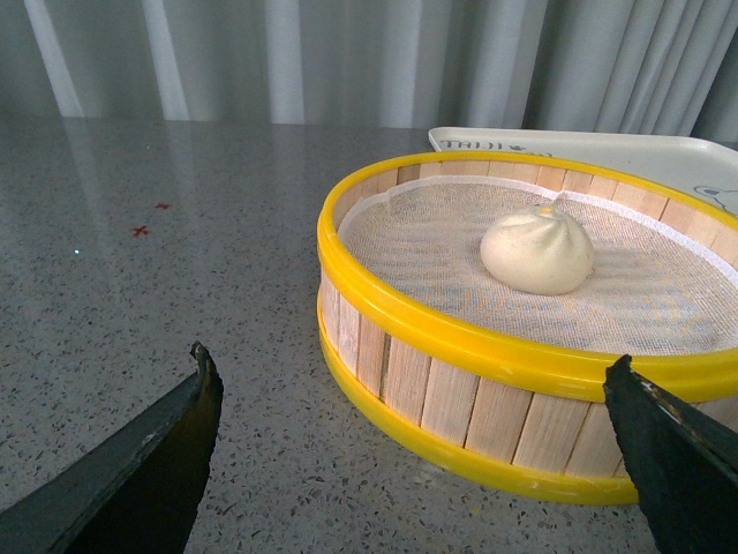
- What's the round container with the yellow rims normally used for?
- It's normally used for steaming food such as buns or dumplings.
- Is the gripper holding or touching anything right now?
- It doesn't appear to be holding anything; the space between the fingers is open.
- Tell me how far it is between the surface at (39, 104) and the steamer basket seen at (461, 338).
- 0.735 m
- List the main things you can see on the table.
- Steamer basket, bun, white tray, small red marks
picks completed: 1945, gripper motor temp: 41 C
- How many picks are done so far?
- 1945 picks
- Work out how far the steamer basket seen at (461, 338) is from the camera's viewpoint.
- 0.154 m
